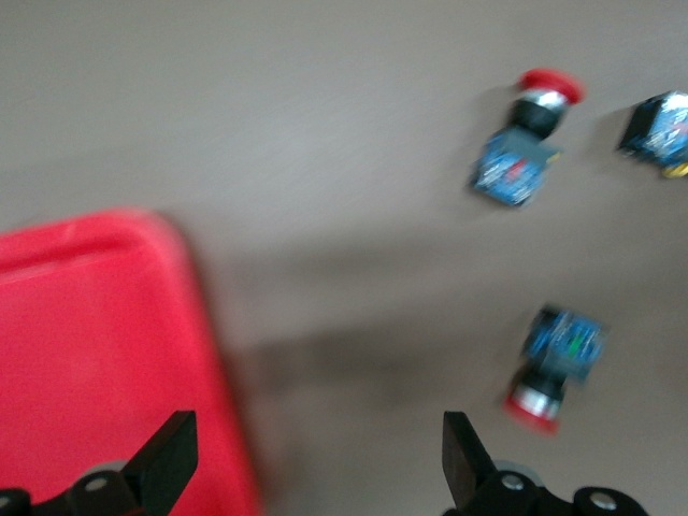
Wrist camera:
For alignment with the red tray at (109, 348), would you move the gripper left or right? left
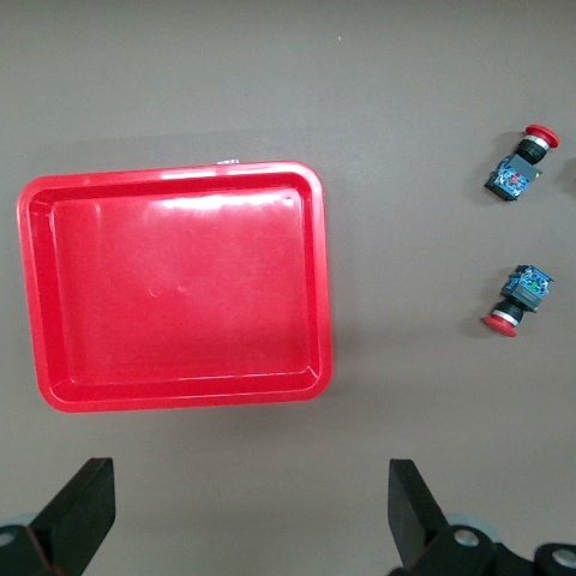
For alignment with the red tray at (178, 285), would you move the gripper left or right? left
